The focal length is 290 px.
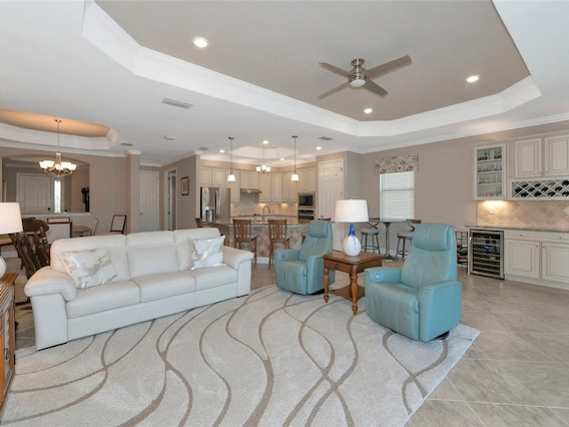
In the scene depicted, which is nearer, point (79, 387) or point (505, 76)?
point (79, 387)

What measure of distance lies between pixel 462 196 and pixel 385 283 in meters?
3.79

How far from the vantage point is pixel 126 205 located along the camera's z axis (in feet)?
26.2

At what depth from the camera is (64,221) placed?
611 centimetres

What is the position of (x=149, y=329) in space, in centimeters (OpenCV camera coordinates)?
(-138, 119, 302)

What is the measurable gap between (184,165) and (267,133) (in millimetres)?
3634

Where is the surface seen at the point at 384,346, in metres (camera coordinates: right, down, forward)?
(0.90, 1.20, 2.63)

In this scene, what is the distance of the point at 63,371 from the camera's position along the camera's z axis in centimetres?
229

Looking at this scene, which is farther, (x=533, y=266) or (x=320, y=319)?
(x=533, y=266)

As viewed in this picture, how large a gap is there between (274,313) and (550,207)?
4884mm

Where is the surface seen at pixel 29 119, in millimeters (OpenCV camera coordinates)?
(-5108, -1879, 5907)

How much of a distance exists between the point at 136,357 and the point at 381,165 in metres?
6.31

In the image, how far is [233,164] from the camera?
9158 mm

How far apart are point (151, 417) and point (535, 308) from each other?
4.30 meters

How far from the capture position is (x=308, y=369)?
2272 millimetres

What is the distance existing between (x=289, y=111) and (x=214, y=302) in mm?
3110

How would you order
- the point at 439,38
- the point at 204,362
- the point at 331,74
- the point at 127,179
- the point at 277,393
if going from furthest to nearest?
the point at 127,179, the point at 331,74, the point at 439,38, the point at 204,362, the point at 277,393

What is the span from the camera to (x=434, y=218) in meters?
6.28

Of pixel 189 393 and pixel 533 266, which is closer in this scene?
pixel 189 393

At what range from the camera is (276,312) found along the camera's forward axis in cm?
344

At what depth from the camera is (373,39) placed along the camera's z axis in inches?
120

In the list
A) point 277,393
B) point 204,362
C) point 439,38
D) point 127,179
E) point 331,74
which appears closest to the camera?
point 277,393

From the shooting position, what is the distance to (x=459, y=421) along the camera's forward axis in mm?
1753
